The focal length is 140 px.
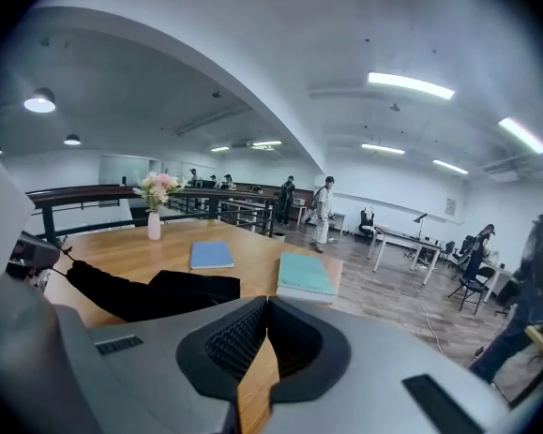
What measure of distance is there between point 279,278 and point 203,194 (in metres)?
1.02

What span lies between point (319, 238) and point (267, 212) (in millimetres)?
1289

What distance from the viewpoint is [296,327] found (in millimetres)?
67

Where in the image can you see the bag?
[151, 291]

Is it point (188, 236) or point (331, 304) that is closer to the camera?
point (331, 304)

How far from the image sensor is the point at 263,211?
2.40 m

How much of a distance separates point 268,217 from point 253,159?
12.997ft

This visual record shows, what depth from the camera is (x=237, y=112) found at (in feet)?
10.20

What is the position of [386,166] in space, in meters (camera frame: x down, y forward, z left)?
(-1.691, 3.734, -3.702)

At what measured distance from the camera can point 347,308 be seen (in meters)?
1.18

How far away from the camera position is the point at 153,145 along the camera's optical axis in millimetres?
3744

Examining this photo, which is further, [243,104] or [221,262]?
[243,104]

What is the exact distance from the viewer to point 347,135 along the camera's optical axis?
3.53 metres

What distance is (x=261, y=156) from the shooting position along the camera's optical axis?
5.47 meters

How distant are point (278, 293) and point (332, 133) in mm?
4552

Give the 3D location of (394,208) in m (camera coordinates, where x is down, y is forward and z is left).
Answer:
(-0.332, 3.718, -3.934)

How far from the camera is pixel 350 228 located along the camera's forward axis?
442.5 centimetres

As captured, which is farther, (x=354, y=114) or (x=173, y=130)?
(x=173, y=130)
